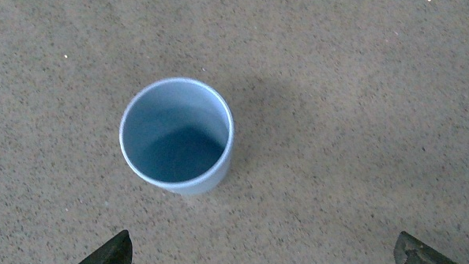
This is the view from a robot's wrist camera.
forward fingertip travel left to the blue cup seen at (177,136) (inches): 7.8
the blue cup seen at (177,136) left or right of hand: left
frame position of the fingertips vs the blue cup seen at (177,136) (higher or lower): lower
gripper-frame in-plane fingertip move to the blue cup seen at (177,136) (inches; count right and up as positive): (-2.3, -1.8)
